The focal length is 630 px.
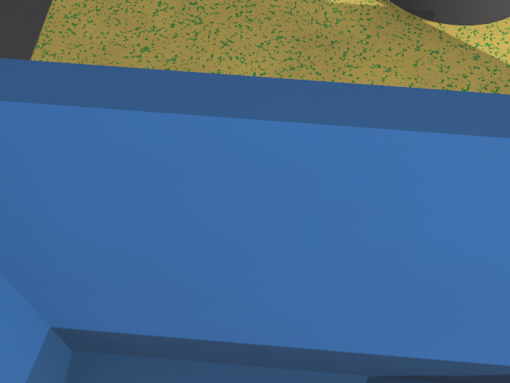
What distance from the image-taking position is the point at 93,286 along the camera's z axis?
236 millimetres

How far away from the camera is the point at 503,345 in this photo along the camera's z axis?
25.8 centimetres

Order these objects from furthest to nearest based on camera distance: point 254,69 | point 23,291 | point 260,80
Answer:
point 254,69 > point 23,291 > point 260,80

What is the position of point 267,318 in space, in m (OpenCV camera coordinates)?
(0.005, 0.051, 0.252)

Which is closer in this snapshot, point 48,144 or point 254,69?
point 48,144

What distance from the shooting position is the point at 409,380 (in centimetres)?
32.0

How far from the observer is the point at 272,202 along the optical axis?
0.165 metres

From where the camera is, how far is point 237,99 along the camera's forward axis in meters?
0.136

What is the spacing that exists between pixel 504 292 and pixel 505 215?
0.056 m

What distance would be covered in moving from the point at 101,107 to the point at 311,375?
22.6 cm

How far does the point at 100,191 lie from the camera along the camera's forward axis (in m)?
0.168

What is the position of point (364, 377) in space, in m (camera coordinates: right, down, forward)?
(0.056, 0.095, 0.321)

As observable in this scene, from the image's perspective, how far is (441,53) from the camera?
16.95 inches

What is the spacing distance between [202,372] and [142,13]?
258 mm

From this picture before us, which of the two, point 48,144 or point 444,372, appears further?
point 444,372

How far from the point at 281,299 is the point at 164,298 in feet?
0.150

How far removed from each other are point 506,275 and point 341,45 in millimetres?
270

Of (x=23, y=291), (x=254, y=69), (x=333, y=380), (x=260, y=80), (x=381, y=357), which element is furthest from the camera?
(x=254, y=69)

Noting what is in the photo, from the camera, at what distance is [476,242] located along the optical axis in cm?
17.6

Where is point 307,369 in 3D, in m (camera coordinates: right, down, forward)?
(0.027, 0.090, 0.319)

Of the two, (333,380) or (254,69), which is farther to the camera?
(254,69)

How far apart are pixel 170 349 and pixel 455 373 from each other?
0.139m

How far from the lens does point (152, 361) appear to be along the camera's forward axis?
1.062 feet
